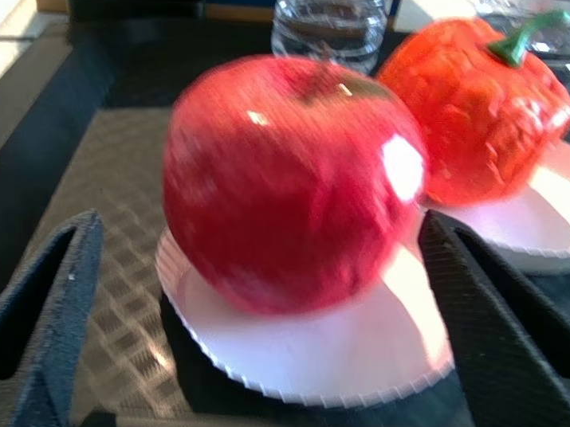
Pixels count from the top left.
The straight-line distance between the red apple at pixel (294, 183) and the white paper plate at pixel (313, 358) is 0.06 m.
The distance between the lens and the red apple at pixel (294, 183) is 0.13 m.
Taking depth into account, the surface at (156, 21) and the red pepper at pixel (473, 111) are 0.24 m apart.
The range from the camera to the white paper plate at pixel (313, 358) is 0.15 m.
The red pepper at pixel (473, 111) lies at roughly 0.20 m from the camera.
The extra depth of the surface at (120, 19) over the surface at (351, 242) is 0.21 m.
